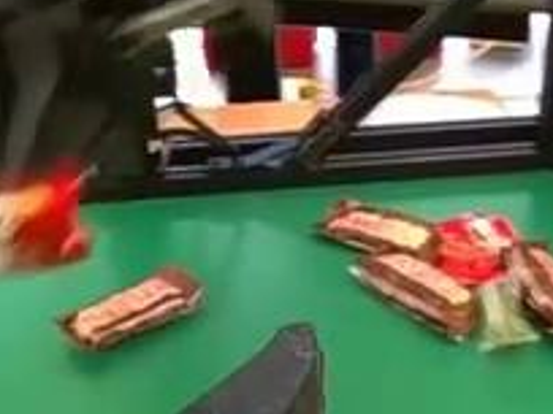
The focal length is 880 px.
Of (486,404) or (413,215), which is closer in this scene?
(486,404)

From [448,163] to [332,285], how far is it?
0.184 metres

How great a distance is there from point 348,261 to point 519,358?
0.149m

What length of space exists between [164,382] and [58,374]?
67 millimetres

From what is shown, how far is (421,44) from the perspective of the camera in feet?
2.205

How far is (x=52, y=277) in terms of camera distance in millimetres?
632

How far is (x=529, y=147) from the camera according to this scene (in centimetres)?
73.2

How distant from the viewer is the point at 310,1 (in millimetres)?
1010

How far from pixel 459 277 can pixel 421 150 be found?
18.2 cm

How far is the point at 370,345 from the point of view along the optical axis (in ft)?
1.804

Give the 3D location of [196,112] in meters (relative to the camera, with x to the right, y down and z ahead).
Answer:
(-0.074, -0.090, 0.849)

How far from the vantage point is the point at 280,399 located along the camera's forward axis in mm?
82

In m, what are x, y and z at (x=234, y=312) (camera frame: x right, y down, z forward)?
(-0.026, 0.070, 0.586)

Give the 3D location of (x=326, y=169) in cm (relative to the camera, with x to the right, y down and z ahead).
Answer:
(4.3, -3.1, 72.0)

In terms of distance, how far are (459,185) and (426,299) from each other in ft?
0.569

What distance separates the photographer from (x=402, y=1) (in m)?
0.970

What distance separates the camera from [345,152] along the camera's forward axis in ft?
2.440

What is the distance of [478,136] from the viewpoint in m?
0.753

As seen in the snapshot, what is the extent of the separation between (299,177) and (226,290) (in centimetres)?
14.9

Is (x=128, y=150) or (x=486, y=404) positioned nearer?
(x=486, y=404)
